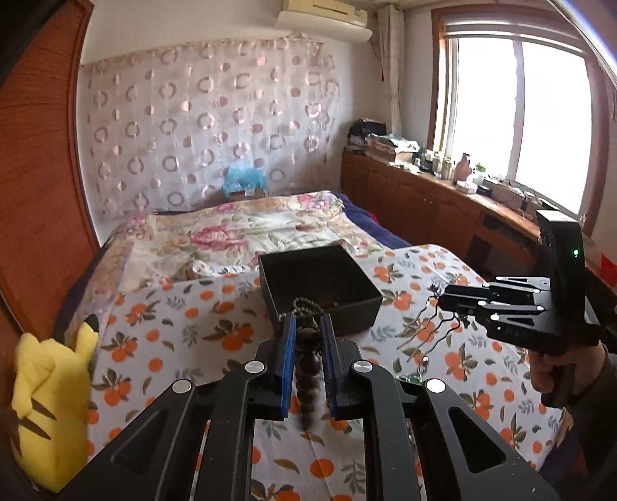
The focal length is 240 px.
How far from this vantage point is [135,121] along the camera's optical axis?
1263 mm

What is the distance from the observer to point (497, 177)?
4.184 ft

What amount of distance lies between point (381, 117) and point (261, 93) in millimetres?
1161

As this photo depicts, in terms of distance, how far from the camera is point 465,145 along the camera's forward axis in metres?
1.480

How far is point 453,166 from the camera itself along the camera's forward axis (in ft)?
4.586

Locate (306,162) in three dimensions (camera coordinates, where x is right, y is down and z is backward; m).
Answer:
(-0.014, -0.926, -2.075)

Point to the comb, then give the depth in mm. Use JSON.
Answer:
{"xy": [444, 320], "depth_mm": 311}

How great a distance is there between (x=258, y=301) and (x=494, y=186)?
1709mm

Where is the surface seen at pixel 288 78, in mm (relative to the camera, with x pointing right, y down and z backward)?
(-169, -1580, -1591)

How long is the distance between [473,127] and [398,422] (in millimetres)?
2154

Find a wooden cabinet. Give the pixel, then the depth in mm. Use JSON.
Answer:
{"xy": [443, 208], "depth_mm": 1312}

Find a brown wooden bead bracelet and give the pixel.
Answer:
[307,379]

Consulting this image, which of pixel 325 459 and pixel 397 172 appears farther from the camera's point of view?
pixel 397 172

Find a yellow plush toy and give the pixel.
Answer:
(46,397)

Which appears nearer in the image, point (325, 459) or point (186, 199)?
point (325, 459)

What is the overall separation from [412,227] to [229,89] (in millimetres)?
1818

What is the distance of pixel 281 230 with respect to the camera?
1.143 meters

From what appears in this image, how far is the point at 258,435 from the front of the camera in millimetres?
178

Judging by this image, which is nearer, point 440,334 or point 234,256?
point 440,334

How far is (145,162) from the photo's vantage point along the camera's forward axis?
149.2cm

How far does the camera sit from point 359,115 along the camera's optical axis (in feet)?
6.586
